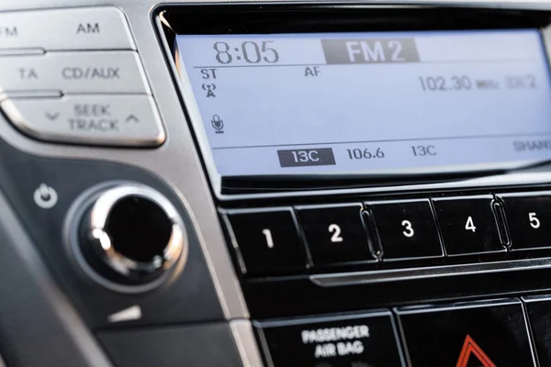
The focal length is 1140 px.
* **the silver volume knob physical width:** 1 inch.
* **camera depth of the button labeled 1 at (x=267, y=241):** 12 inches.
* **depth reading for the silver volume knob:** 11 inches.
